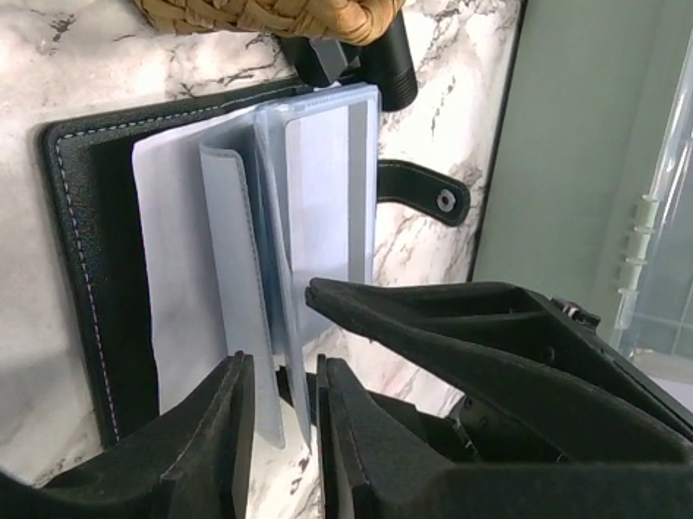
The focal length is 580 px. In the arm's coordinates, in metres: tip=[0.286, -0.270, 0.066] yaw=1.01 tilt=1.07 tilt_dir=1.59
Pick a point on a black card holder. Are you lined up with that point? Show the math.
Black card holder: at (82, 151)
Spot straight below the gripper: (155, 328)
Error right in the picture ~ -0.018 m
Error up in the picture ~ 0.053 m
Picture right, in the arm's axes = (cos(yaw), sin(yaw)) = (cos(1.01), sin(1.01)) = (0.532, 0.847)
Picture up, in the arm's axes = (-sin(yaw), cos(yaw)) = (-0.847, 0.532)
Move = error right * picture right + error up * picture up = -0.018 * (0.532, 0.847) + 0.053 * (-0.847, 0.532) = (-0.054, 0.013) m
Goal = tip + move = (0.286, -0.270) + (-0.054, 0.013) = (0.232, -0.257) m
Length of the move = sqrt((-0.054)**2 + 0.013**2) = 0.056 m
Lined up (within 0.02 m)? 0.056 >= 0.02, so no
